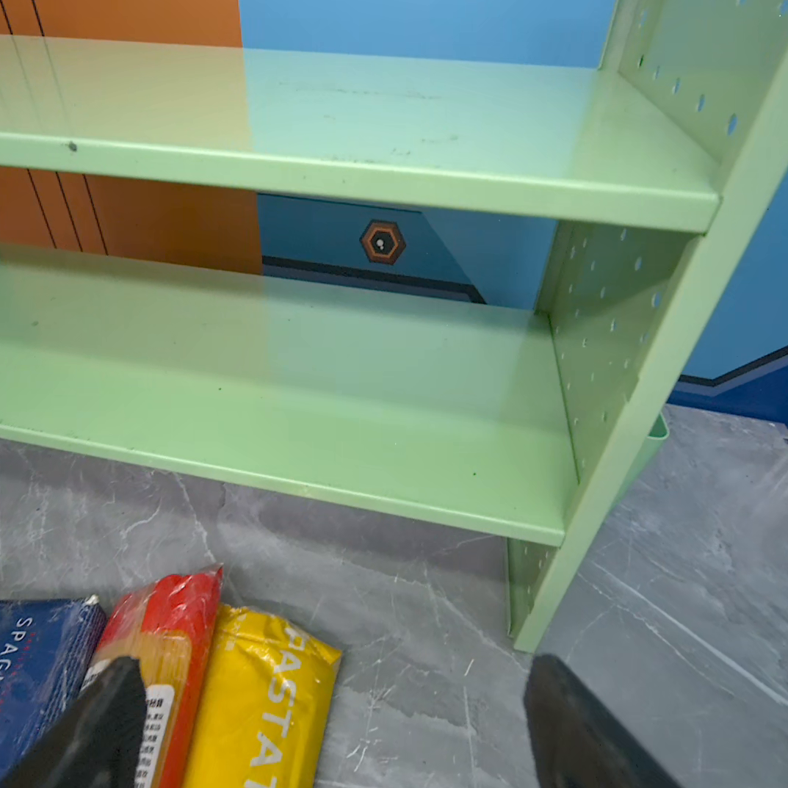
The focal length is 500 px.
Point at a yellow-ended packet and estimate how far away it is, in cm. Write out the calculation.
Pixel: (258, 734)
Opposite edges: (196, 727), (318, 753)
Apparent size = √((318 − 196)² + (753 − 727)²) = 125 px
Actual size ≈ 6.7 cm
Distance from the camera = focal length × actual size ÷ apparent size = 500 × 6.7 ÷ 125 = 26.8 cm
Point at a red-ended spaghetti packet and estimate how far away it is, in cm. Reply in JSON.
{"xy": [165, 615], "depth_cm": 29.0}
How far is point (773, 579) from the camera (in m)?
0.362
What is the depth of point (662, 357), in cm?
16.9
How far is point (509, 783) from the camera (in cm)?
27.2
